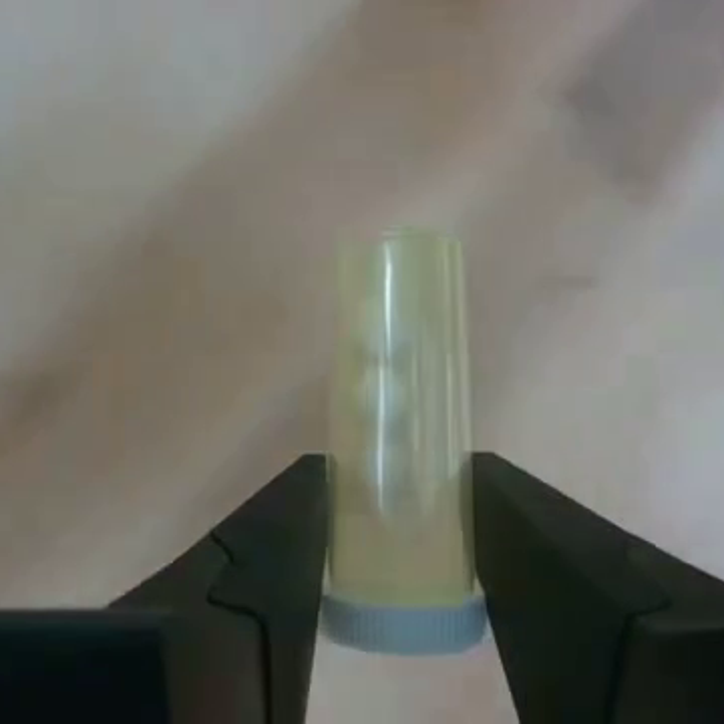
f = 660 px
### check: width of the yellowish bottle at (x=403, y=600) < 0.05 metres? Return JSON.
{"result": true}

